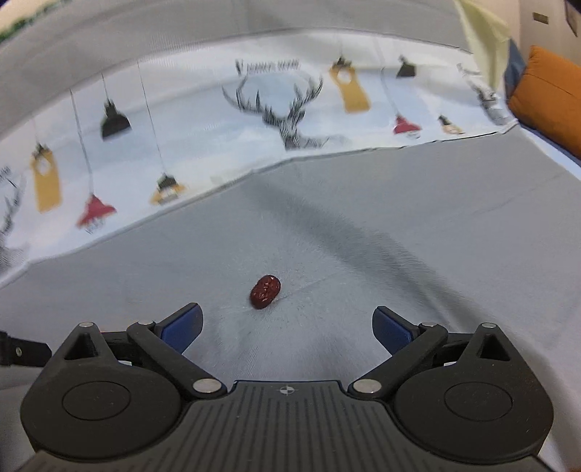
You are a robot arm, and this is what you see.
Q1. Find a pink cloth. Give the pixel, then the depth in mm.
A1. no pink cloth visible

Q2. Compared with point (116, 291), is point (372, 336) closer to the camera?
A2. yes

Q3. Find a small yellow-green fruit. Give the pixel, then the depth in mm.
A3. not in this picture

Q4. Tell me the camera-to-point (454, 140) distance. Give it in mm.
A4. about 478 millimeters

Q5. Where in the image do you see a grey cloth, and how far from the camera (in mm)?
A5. (399, 218), 288 millimeters

